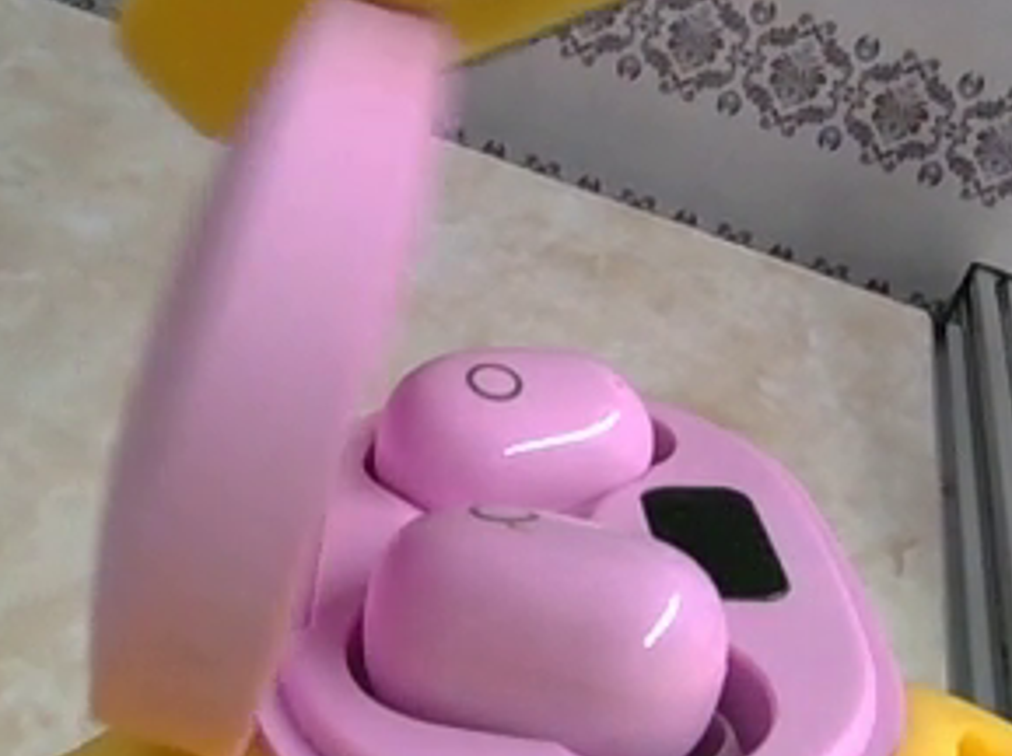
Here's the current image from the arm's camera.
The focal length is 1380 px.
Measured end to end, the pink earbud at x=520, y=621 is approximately 2.1cm.
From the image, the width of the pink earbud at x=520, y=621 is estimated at 1.2cm.
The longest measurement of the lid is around 4.1cm.
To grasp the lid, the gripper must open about 1.1cm.
